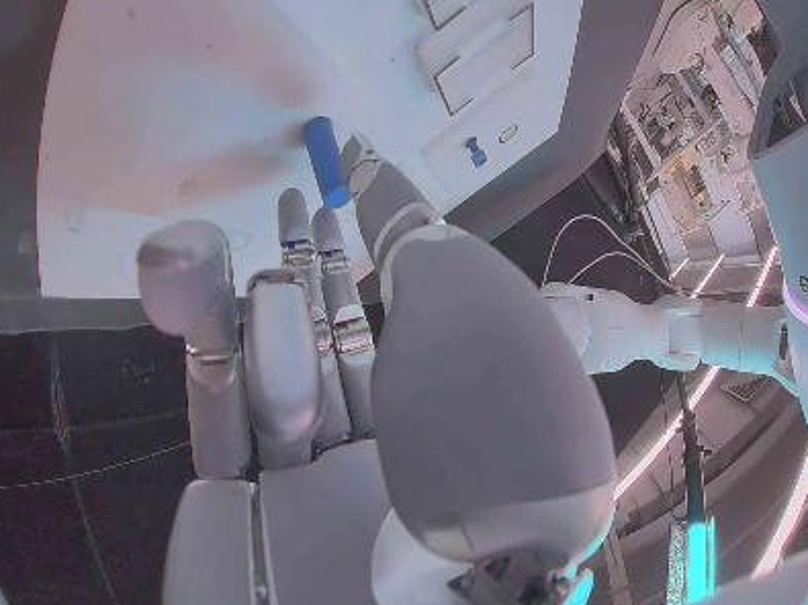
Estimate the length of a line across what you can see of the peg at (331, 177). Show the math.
Physical span ~ 4.4 cm
Endpoints: (313, 120), (341, 208)
Span in pixels = sqrt((341 - 313)**2 + (208 - 120)**2) = 92 px
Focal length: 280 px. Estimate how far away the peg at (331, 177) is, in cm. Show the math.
Distance from the camera = focal length * physical span / span in pixels = 280 * 4.4 / 92 = 13.4 cm
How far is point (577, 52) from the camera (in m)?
0.199
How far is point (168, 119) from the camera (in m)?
0.094
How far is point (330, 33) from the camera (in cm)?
10.9
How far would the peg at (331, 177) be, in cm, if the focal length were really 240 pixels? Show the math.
Distance from the camera = focal length * physical span / span in pixels = 240 * 4.4 / 92 = 11.5 cm
